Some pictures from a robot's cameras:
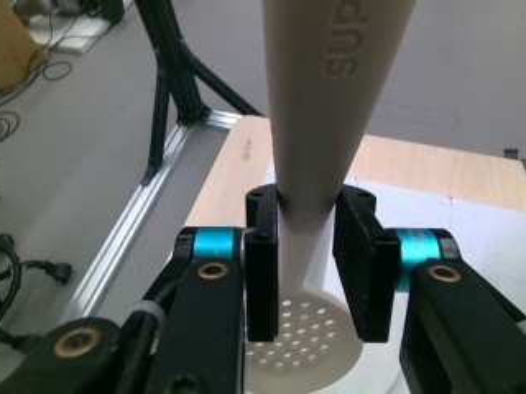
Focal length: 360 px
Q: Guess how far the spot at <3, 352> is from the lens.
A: Depth: 104 centimeters.
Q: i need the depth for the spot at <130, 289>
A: The camera is 111 centimeters from the spot at <130, 289>.
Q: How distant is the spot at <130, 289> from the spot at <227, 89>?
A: Roughly 77 centimeters in a straight line.
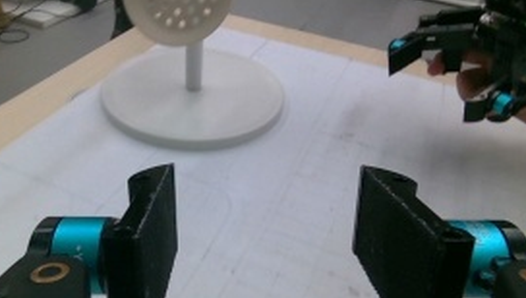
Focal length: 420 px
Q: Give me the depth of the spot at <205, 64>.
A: Roughly 53 centimeters from the viewpoint.
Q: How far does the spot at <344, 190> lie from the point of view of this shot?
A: About 39 centimeters.
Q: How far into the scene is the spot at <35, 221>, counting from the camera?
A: Estimated at 31 centimeters.
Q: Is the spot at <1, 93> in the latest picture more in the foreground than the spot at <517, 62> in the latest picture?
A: no
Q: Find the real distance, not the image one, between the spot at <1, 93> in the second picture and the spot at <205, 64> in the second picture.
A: 138 centimeters or so.
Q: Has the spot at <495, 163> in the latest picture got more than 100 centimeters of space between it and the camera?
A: no
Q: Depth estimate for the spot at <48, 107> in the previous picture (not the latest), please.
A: It's 161 centimeters away.
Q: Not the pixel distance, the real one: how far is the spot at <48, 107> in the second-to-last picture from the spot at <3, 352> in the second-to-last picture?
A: About 105 centimeters.
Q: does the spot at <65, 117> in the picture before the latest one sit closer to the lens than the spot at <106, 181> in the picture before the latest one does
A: no
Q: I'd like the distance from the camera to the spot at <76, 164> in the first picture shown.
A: Estimated at 141 centimeters.
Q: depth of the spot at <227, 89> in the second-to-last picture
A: 132 centimeters, roughly.
